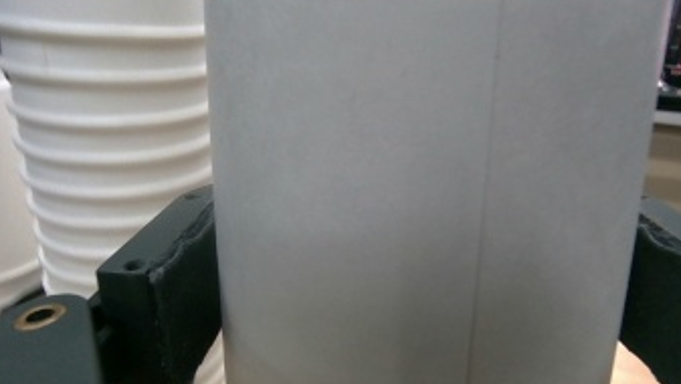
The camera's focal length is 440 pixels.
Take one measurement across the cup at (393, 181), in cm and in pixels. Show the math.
Real size ≈ 6.0 cm
Edges: (215, 181), (641, 181)
Apparent size = 641 − 215 = 426 px
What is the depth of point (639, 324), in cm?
7.6
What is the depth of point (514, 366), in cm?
5.8
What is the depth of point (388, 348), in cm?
5.7
